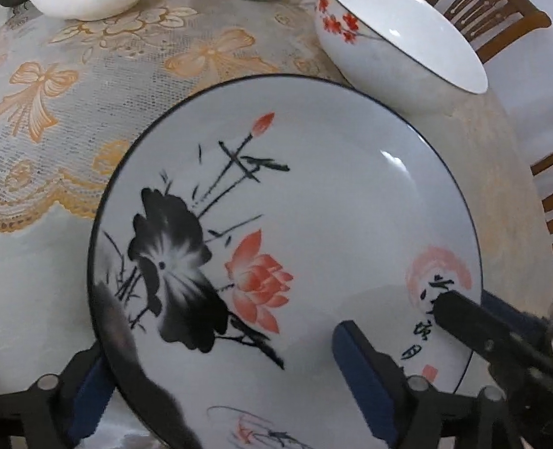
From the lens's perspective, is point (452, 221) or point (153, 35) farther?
point (153, 35)

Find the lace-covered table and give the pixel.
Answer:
(6,252)

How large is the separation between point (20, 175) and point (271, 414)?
0.575 feet

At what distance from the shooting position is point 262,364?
0.109m

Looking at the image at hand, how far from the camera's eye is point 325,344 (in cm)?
12.0

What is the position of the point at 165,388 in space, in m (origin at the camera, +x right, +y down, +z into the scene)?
(-0.038, 0.059, 0.086)

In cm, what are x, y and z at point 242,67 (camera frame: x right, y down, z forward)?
(-1.8, -10.0, 16.4)

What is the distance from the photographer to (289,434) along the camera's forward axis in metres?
0.098

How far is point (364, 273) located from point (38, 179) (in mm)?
174

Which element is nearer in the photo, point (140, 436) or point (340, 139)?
point (140, 436)

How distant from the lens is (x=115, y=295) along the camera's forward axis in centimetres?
8.7

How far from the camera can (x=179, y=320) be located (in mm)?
104

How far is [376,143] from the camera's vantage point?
0.143 m

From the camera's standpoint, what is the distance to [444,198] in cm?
13.9

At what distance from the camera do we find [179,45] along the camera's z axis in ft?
0.523

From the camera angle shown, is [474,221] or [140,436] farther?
[474,221]

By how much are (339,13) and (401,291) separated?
146 mm

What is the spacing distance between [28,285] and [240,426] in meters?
0.117

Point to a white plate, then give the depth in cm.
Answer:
[315,204], 13.7 cm
